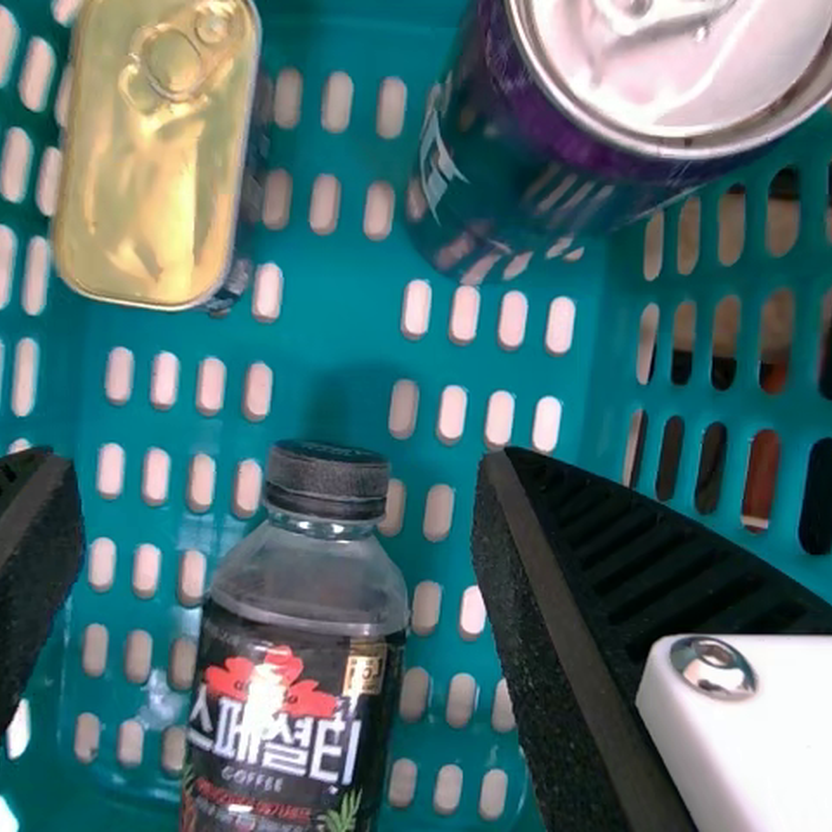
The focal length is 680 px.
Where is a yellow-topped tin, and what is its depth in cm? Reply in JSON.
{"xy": [158, 146], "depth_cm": 20.4}
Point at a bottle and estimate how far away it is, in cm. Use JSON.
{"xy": [300, 692], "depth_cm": 19.2}
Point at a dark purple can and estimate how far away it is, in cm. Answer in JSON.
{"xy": [548, 158], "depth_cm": 11.2}
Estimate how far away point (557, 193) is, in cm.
12.3
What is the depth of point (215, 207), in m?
0.20
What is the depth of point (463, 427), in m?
0.26
